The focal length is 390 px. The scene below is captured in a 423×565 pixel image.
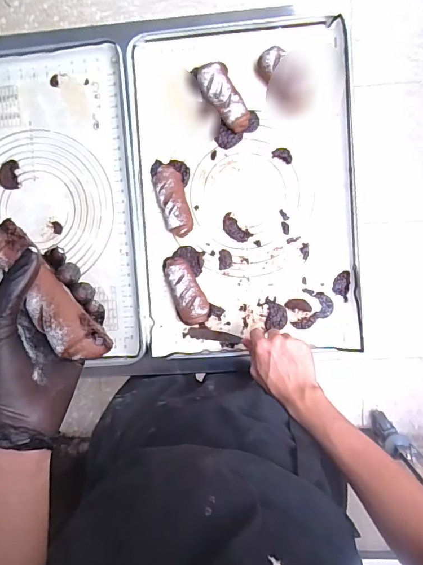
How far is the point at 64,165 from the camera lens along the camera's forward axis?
29.00 inches

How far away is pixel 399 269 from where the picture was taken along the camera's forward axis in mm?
1427

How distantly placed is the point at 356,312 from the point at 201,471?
45.2cm

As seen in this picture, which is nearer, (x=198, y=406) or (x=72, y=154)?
(x=198, y=406)

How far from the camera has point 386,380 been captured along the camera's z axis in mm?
1390

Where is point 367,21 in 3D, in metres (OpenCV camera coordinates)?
(0.526, -0.879, 1.328)

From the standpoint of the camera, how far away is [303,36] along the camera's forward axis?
678 millimetres

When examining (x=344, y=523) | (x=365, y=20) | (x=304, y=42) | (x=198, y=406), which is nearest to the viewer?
(x=344, y=523)

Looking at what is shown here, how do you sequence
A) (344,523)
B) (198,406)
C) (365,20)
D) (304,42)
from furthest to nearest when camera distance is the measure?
(365,20)
(304,42)
(198,406)
(344,523)

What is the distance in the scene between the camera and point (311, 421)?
0.528m

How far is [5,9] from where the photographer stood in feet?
4.463

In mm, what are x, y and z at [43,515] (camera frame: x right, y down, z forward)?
(-135, 187, 317)

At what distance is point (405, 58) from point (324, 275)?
3.449 ft

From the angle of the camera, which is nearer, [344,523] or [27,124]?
[344,523]

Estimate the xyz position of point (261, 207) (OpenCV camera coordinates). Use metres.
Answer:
(0.092, -0.135, 0.716)

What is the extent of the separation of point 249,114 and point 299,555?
62.9 cm

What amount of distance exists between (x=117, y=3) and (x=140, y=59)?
2.848ft

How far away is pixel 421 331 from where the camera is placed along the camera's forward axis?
4.582 feet

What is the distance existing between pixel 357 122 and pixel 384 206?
324mm

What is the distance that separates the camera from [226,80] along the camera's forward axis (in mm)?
674

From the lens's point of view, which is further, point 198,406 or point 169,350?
point 169,350

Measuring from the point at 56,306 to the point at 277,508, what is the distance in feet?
0.880

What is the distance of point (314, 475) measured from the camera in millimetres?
474
